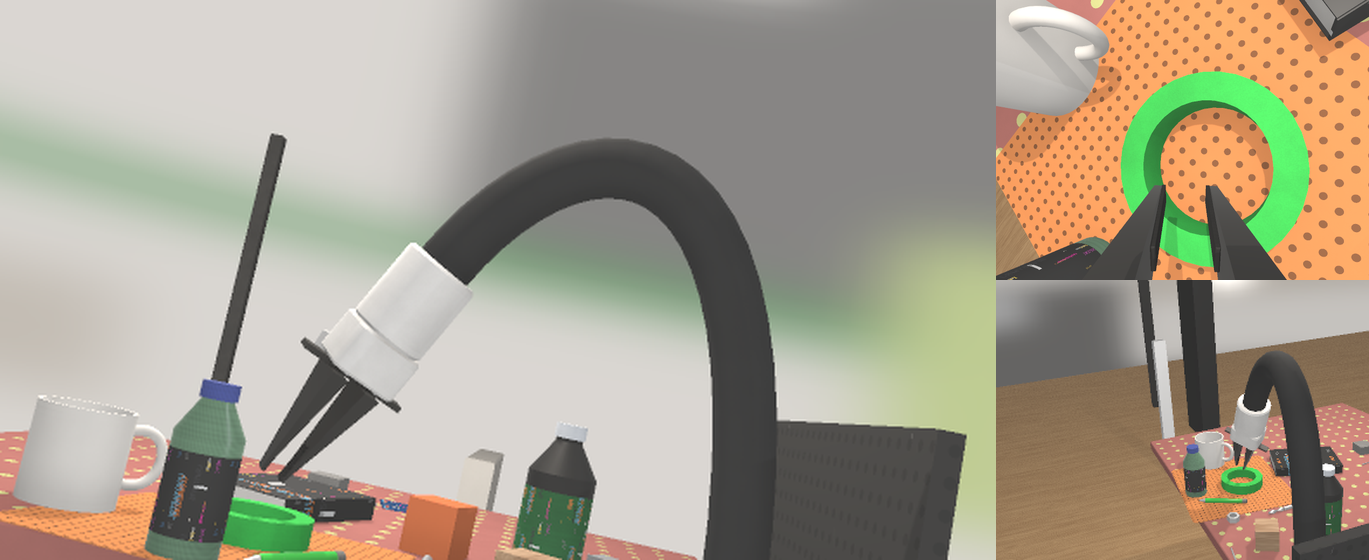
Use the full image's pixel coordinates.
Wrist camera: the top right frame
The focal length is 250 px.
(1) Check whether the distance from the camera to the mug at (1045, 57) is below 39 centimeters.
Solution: Yes.
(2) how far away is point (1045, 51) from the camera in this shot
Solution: Roughly 16.0 centimeters.
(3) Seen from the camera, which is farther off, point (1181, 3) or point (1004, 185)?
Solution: Point (1004, 185) sits farther back.
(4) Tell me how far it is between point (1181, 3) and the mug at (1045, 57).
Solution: I'd say 10.0 centimeters.
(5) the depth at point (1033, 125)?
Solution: Point (1033, 125) sits about 22.8 centimeters away.
